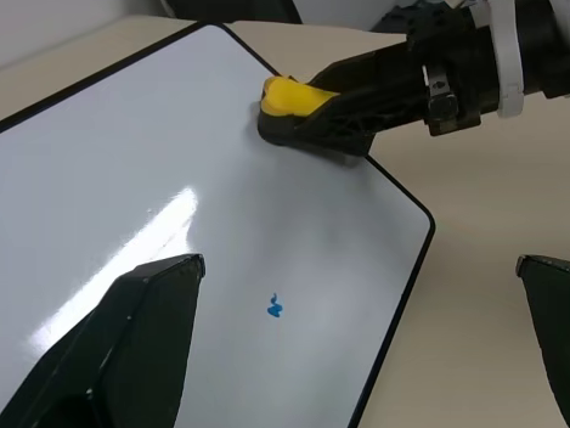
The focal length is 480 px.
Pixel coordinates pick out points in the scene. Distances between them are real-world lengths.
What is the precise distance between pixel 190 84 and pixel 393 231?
0.15m

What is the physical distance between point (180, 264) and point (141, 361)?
0.089 ft

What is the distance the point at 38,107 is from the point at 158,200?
6.3 cm

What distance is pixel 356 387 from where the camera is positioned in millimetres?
240

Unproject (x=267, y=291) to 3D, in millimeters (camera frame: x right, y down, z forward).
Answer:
(-8, 38, 236)

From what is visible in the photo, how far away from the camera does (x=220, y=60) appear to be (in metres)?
0.30

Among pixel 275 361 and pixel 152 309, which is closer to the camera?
pixel 152 309

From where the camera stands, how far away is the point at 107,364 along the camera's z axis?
62 millimetres

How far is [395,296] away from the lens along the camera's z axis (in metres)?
0.28

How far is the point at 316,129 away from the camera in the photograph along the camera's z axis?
0.27 meters

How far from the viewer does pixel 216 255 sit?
230 millimetres

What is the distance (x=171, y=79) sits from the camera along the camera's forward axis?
269 millimetres

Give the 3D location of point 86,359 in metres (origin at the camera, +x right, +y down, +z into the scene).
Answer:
(-0.025, 0.019, 0.063)

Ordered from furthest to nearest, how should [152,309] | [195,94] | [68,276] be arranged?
[195,94], [68,276], [152,309]

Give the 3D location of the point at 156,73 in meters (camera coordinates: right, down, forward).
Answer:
(-0.069, -0.075, 0.265)

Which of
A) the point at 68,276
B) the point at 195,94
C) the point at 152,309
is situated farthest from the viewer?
the point at 195,94

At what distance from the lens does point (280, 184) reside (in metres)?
0.27

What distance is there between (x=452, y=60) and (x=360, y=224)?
0.11m

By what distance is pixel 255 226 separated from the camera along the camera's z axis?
25.0 centimetres

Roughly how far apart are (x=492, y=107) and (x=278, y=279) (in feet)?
0.46

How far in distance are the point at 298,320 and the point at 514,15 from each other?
0.582 ft

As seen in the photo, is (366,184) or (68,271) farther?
(366,184)

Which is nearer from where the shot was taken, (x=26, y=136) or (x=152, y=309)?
(x=152, y=309)
